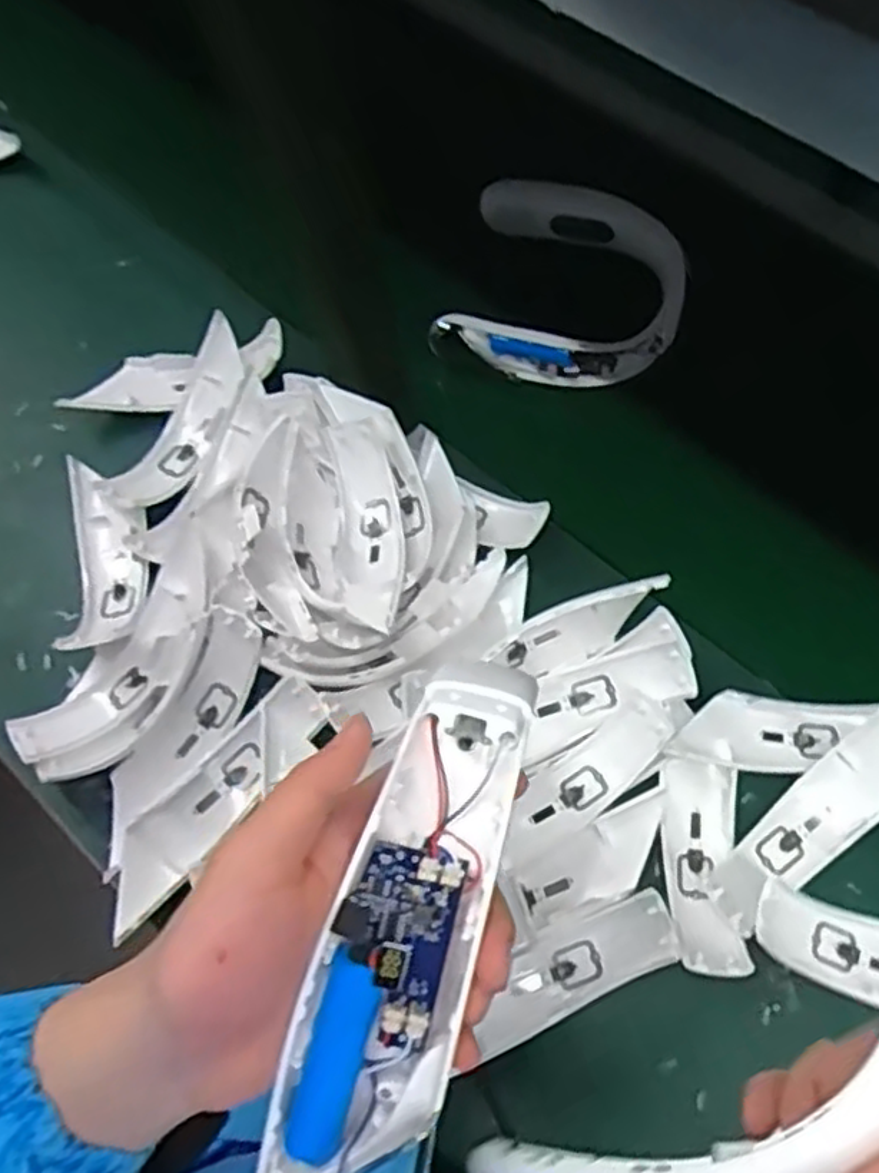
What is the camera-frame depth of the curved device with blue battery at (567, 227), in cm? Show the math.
Edge pixels: (479, 208), (687, 287)
True span across the line of sight ≈ 20.2 cm
Span in the image = √((687 − 479)² + (287 − 208)²) = 222 px
Focal length ≈ 860 px
Depth = focal length × true span ÷ span in the image = 860 × 20.2 ÷ 222 = 78.3 cm
